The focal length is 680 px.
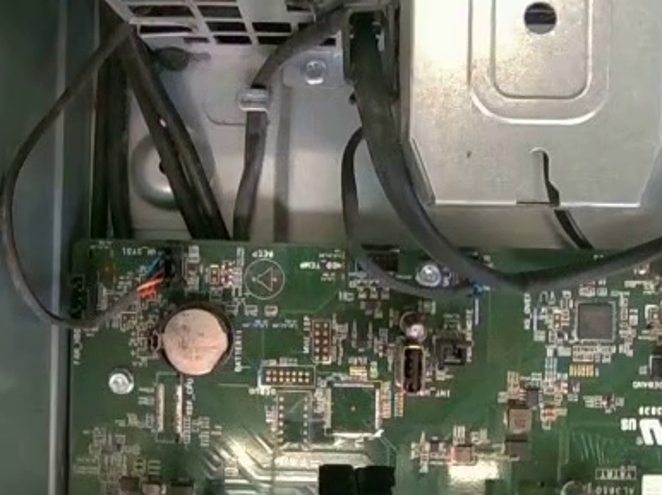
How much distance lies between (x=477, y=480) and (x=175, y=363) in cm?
9.9

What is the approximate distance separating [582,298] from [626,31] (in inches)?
4.07

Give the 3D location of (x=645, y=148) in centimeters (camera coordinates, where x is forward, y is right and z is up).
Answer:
(12.8, 5.9, 1.9)

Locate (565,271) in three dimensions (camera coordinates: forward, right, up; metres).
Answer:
(0.202, 0.069, -0.007)

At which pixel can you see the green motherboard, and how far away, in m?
(561, 396), 0.212 m

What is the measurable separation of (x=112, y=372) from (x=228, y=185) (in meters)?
0.070

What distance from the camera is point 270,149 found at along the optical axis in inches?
8.86

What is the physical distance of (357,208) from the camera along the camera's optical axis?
8.13 inches

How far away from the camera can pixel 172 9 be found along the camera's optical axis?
0.180 m

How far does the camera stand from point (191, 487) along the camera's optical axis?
8.29 inches

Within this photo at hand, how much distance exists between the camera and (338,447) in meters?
0.212

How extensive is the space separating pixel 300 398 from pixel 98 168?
0.100 meters

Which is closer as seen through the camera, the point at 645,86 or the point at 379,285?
the point at 645,86

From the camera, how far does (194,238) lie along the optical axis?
0.724 ft

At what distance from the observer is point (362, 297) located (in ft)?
0.692

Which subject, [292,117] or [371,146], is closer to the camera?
[371,146]

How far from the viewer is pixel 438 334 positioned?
0.211 m

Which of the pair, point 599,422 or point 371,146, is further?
point 599,422
